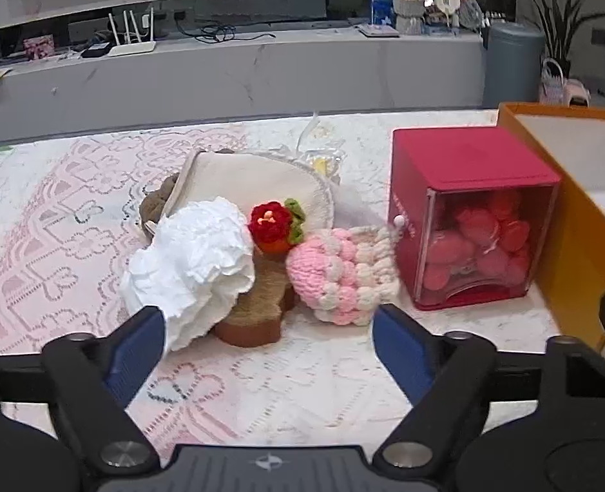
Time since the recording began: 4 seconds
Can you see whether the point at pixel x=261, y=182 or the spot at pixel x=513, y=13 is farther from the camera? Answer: the spot at pixel x=513, y=13
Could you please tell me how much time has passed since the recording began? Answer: 4 seconds have passed since the recording began.
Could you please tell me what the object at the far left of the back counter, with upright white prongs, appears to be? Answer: A white router with antennas
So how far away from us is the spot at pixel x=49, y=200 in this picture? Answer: 589mm
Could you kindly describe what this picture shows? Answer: A black gripper with blue pads faces a table with a lacy patterned cloth, holding a cluster of soft and knitted items beside a red box, with a counter in the background.
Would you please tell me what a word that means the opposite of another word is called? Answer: An antonym
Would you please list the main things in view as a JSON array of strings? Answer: ["crumpled white paper or tissue", "cream fabric item", "red crocheted flower", "brown bread-shaped item", "pink and white knitted item", "red box with a clear front", "orange-rimmed box", "patterned tablecloth", "white router", "gray bin", "potted plant", "gripper jaws"]
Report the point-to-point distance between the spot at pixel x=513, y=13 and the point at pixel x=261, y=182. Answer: 2181mm
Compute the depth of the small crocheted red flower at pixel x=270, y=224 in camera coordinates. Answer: 396mm
